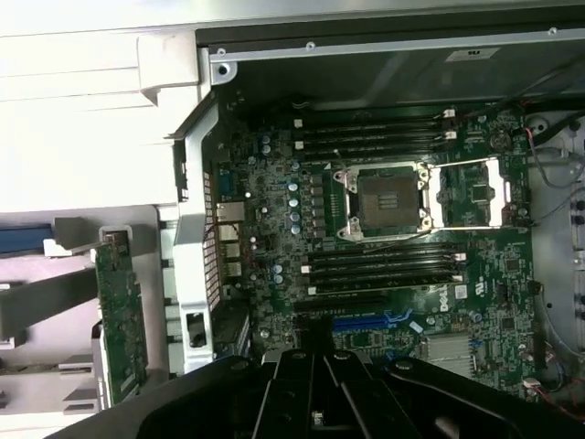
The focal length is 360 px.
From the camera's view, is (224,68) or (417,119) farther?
(417,119)

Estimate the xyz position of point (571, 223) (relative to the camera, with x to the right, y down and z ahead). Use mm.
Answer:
(293, 0, 373)

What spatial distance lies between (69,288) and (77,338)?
9.1cm

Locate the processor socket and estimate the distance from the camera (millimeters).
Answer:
(383,203), 350 millimeters

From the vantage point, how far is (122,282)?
31.5 centimetres

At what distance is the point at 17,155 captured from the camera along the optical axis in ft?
1.21

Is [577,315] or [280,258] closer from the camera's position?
[280,258]

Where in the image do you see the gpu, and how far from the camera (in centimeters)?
(118, 311), 30.7 centimeters

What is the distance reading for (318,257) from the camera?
35.0 centimetres

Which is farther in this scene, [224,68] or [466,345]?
[466,345]

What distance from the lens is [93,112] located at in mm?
365

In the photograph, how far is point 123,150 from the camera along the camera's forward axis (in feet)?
1.20

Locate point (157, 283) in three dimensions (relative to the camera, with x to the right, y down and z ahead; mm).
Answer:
(-137, 62, 368)

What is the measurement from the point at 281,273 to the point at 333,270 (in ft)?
0.17

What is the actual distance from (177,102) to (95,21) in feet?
0.82

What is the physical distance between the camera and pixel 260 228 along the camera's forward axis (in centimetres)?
35.1

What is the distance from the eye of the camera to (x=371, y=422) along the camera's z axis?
2.88 inches

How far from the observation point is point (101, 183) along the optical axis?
0.37m

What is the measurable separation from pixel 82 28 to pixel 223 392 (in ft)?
1.35
